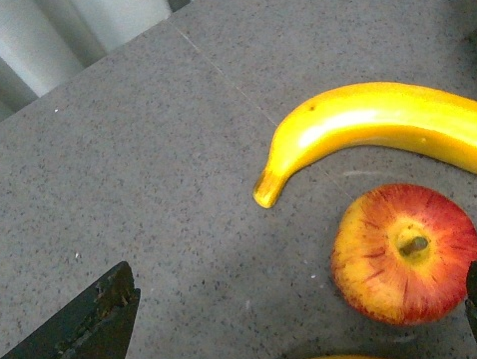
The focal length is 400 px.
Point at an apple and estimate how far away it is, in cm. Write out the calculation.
Position in the image: (406, 243)
Edge pixels: (380, 320), (429, 189)
Apparent size = √((429 − 380)² + (320 − 189)²) = 140 px
Actual size ≈ 6.7 cm
Distance = focal length × actual size ÷ apparent size = 400 × 6.7 ÷ 140 = 19.1 cm
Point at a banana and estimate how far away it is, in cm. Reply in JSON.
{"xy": [457, 130], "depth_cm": 23.4}
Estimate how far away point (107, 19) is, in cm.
38.1
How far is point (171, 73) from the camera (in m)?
0.354
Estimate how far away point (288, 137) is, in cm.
26.0
